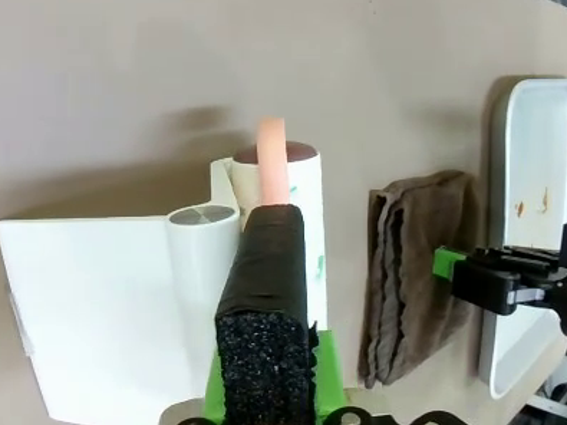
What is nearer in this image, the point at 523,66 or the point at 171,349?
the point at 171,349

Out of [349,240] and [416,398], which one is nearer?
[349,240]

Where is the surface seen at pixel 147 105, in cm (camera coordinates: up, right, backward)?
(5.2, -6.6, -24.2)

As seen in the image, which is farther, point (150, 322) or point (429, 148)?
point (429, 148)

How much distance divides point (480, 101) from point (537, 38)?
0.178m

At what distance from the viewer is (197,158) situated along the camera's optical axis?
26.5 cm

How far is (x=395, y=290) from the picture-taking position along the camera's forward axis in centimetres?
39.7

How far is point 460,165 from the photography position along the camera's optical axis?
0.451m

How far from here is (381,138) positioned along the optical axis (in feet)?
1.204

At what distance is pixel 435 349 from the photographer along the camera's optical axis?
461 millimetres

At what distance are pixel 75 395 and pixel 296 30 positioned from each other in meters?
0.234

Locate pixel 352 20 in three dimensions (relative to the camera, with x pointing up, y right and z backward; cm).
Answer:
(12.8, 4.7, -32.9)

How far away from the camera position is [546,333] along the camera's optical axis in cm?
67.0

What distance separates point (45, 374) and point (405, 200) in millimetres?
278

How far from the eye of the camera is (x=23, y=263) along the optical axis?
0.201 m

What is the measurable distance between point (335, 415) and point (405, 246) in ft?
0.975

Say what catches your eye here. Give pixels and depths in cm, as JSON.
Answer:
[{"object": "stand", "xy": [101, 325], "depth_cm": 20.0}]

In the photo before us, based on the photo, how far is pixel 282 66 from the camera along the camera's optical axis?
29.4 centimetres
